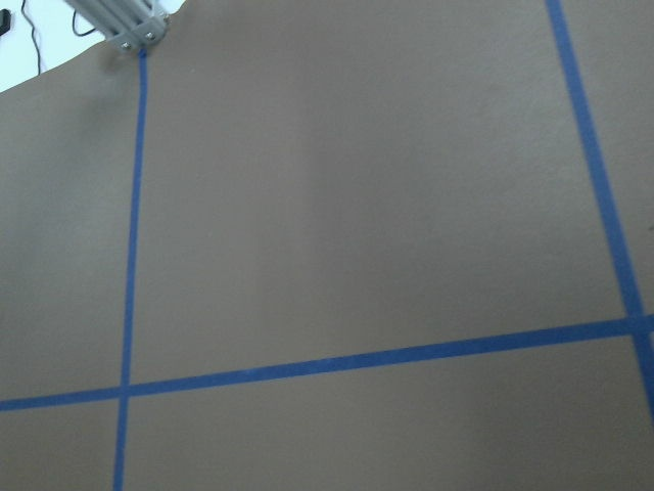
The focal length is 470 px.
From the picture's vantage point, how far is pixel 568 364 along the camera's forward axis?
293 mm

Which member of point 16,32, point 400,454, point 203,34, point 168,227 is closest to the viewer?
point 400,454

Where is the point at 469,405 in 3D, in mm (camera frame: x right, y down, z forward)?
(93, 105, 307)

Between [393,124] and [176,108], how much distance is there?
0.778 feet

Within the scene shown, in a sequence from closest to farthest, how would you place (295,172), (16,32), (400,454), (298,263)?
1. (400,454)
2. (298,263)
3. (295,172)
4. (16,32)

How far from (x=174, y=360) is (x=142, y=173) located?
0.197m

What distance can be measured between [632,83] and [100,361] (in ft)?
1.589

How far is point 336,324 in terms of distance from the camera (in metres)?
0.357

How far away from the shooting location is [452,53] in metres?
0.388

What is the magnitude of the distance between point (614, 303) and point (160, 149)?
41.7 cm

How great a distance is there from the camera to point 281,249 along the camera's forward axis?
0.394 m

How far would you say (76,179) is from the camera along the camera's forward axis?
515 millimetres

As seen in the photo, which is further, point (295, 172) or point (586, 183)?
point (295, 172)

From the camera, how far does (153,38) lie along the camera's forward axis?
52.3 cm

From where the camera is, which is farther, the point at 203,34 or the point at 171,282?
the point at 203,34

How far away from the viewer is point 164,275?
43.1cm

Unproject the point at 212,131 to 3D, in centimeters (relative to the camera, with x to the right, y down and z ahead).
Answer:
(-11.3, -11.0, 46.2)

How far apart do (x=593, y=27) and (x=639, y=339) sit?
229mm

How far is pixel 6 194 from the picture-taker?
0.553 meters

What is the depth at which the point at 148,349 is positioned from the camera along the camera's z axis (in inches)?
16.30

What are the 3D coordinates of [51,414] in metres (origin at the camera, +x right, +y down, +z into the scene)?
(-0.254, 0.157, 0.432)

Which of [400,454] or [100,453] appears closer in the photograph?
[400,454]

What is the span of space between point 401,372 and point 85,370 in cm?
29.4
